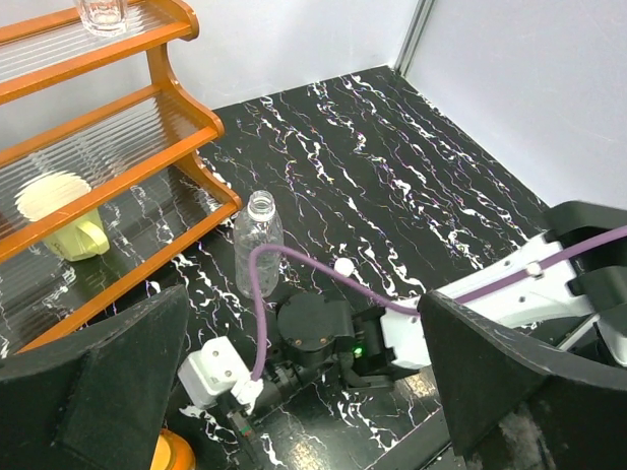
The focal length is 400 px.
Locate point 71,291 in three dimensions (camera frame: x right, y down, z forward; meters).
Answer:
(-0.347, 0.082, 0.560)

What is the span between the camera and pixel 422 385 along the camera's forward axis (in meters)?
0.568

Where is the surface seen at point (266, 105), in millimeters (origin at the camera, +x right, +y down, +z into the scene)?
(-103, -286, 873)

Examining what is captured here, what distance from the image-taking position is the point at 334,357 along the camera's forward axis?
39.2cm

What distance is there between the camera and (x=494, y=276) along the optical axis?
33.5 cm

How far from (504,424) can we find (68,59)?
491mm

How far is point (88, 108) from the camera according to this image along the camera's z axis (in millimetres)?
679

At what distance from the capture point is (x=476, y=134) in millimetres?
957

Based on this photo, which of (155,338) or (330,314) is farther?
(330,314)

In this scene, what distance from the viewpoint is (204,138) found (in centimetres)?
55.7

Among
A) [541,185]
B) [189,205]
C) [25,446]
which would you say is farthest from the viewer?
[541,185]

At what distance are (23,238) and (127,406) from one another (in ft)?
1.386

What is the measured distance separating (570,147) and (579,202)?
0.609 metres

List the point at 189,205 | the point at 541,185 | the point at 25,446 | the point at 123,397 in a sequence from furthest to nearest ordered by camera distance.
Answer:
1. the point at 541,185
2. the point at 189,205
3. the point at 123,397
4. the point at 25,446

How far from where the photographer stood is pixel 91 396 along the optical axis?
0.088 m

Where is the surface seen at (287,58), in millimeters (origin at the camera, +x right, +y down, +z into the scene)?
(-57, -379, 851)

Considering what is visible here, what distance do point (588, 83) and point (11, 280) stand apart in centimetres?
102.3

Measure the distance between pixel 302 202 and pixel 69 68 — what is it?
1.365 feet

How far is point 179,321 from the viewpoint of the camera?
136 millimetres

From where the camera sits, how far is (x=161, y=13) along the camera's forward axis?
0.487 meters

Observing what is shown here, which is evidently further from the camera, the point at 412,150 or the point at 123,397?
the point at 412,150

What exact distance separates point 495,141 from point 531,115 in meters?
0.105

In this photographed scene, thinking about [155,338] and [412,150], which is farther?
[412,150]
